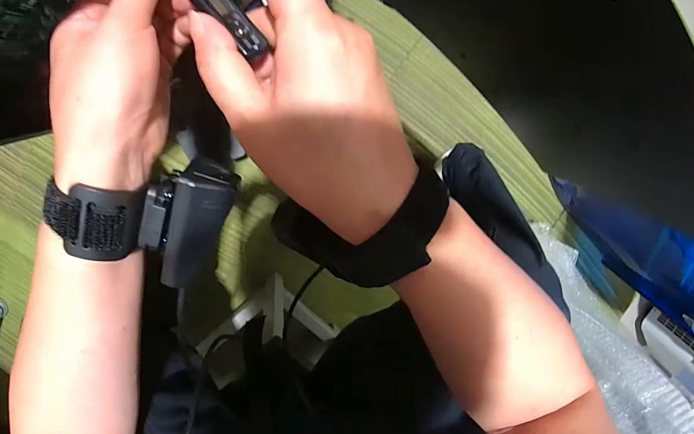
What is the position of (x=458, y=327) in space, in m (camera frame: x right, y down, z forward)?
(0.058, 0.056, 0.194)

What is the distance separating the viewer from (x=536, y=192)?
2.660 feet

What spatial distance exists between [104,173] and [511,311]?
20.9 centimetres

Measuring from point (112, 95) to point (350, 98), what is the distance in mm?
95

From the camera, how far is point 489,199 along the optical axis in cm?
38.4

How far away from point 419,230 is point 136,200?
0.13 metres

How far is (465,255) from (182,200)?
0.14 m

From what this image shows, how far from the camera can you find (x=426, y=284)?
7.12 inches

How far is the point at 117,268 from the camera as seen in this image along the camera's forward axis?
6.71 inches

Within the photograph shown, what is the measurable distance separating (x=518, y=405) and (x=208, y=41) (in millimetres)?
264

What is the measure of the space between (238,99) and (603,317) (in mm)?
665

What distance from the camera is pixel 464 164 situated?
0.44 meters

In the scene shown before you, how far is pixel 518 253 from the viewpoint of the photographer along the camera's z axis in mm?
319

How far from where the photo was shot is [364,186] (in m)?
0.16

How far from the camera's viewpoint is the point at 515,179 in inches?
31.00

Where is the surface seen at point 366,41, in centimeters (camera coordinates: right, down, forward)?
(0.9, -7.1, 14.9)

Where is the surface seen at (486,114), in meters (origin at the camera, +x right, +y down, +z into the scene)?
(0.284, -0.208, 0.748)

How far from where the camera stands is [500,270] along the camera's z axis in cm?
20.1
